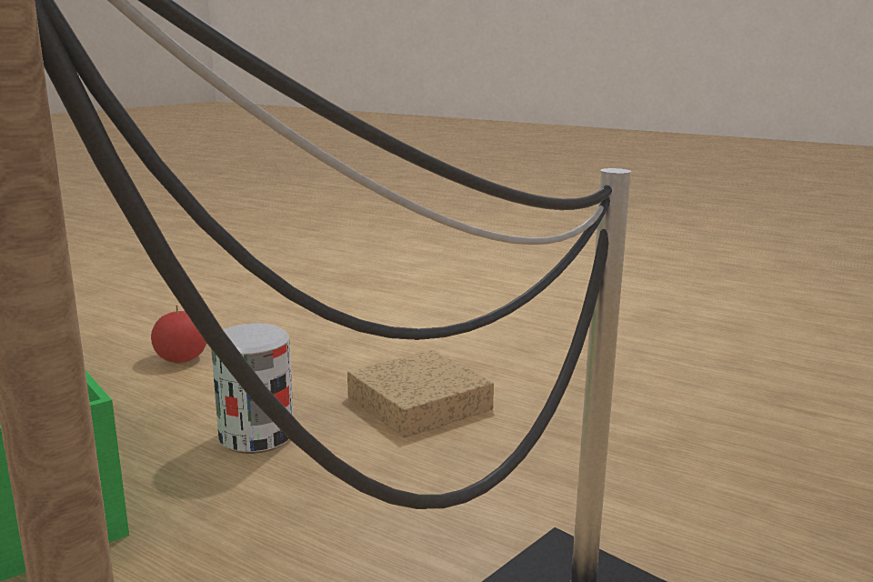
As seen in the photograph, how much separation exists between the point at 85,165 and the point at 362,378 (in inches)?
77.43

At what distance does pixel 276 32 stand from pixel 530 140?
6.903 feet

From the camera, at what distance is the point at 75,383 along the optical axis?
235 millimetres

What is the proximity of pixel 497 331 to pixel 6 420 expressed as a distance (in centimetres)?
88.4

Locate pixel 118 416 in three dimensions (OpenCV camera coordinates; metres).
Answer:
(-0.337, 0.133, 0.835)

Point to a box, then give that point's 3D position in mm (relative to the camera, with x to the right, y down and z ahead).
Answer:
(419,392), at (-18, 106, 823)

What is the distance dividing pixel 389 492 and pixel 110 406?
324 millimetres

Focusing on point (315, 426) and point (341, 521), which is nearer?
point (341, 521)

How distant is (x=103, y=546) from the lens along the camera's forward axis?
0.836 feet

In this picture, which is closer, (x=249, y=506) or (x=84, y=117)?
(x=84, y=117)

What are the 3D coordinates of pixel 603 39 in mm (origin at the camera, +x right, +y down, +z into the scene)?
(756, -1140, 3571)

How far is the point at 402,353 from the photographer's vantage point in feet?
3.312

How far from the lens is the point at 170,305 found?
1.183 meters

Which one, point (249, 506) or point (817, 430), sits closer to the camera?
point (249, 506)

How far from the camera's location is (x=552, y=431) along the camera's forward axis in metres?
0.811

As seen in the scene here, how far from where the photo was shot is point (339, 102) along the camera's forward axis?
4454mm

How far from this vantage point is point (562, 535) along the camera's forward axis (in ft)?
2.021

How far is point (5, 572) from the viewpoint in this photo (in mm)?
581
